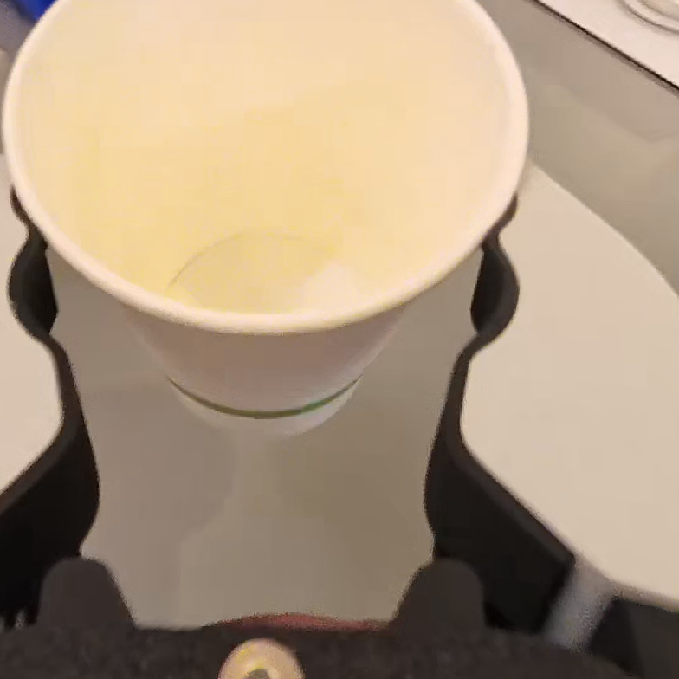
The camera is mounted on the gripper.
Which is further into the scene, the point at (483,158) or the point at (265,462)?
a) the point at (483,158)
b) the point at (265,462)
b

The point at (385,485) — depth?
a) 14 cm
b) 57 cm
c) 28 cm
c

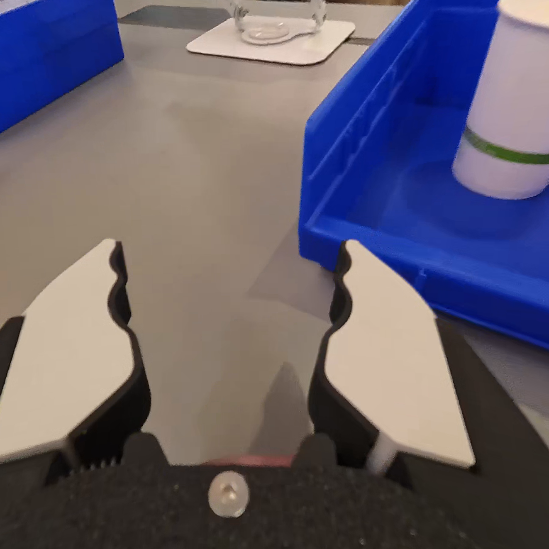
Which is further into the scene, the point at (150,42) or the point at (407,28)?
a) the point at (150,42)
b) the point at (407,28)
a

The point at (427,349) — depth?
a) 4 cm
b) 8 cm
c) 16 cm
b

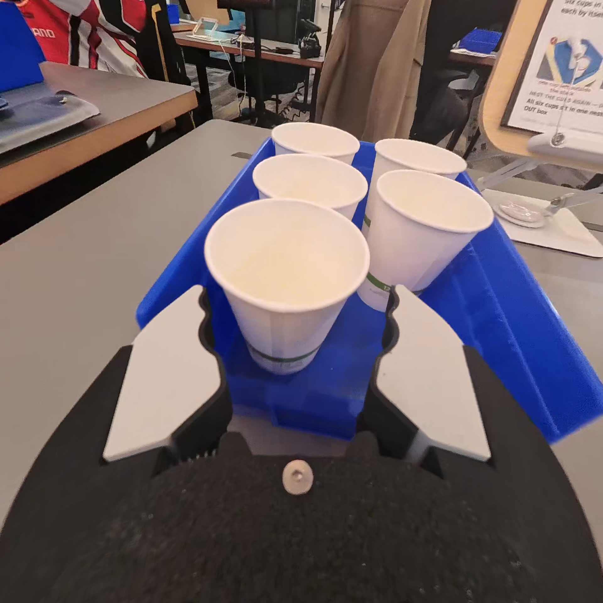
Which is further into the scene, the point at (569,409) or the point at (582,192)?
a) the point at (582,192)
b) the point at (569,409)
a

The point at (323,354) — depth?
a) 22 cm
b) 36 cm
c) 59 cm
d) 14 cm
a

